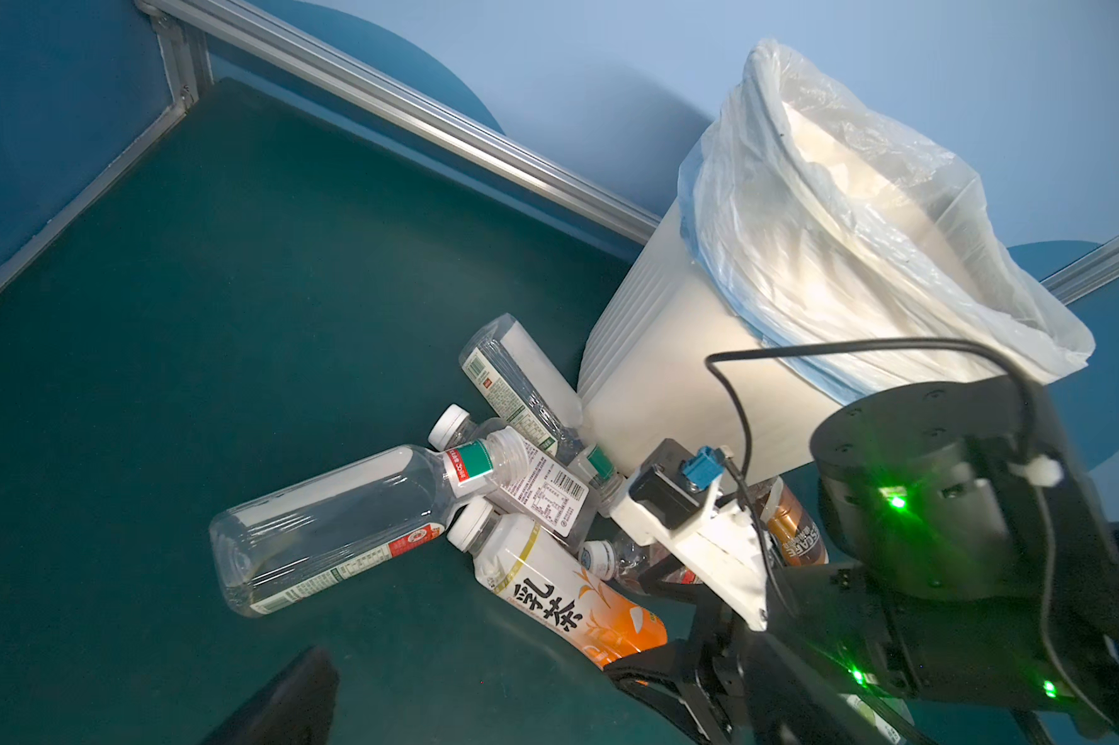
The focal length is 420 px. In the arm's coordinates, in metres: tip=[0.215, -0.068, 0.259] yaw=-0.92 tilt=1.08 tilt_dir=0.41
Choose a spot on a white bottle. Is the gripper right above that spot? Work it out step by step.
White bottle: at (525, 567)
Spot straight below the gripper: (381, 691)
Gap right in the picture ≈ 0.081 m
Gap up in the picture ≈ 0.069 m
Picture right, in the arm's axes = (cos(yaw), sin(yaw)) = (cos(-0.92), sin(-0.92)) = (0.606, -0.796)
Picture up, in the arm's axes = (-sin(yaw), cos(yaw)) = (0.796, 0.606)
Move = gap right * picture right + gap up * picture up = 0.081 * (0.606, -0.796) + 0.069 * (0.796, 0.606) = (0.104, -0.023) m
Target = tip + move = (0.215, -0.068) + (0.104, -0.023) = (0.319, -0.091) m
Length of the move = sqrt(0.104^2 + (-0.023)^2) = 0.107 m
Lined up (within 0.02 m)? 0.107 >= 0.02, so no
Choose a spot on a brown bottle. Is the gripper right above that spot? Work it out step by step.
Brown bottle: at (781, 512)
Spot straight below the gripper: (381, 691)
Gap right in the picture ≈ 0.367 m
Gap up in the picture ≈ 0.145 m
Picture right, in the arm's axes = (cos(yaw), sin(yaw)) = (cos(-0.92), sin(-0.92)) = (0.606, -0.796)
Picture up, in the arm's axes = (-sin(yaw), cos(yaw)) = (0.796, 0.606)
Move = gap right * picture right + gap up * picture up = 0.367 * (0.606, -0.796) + 0.145 * (0.796, 0.606) = (0.338, -0.204) m
Target = tip + move = (0.215, -0.068) + (0.338, -0.204) = (0.553, -0.272) m
Length of the move = sqrt(0.338^2 + (-0.204)^2) = 0.395 m
Lined up (within 0.02 m)? 0.395 >= 0.02, so no
